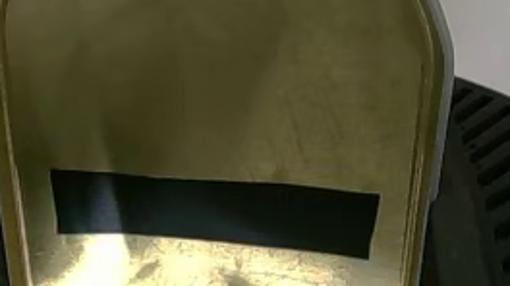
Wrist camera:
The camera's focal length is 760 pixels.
Input: Measure longest side of the black strip. Give it in millimeters. Just the number.
Output: 41
Input: How far is the black strip from where the picture was taken? Give it in millimeters. Just the number.
Output: 95
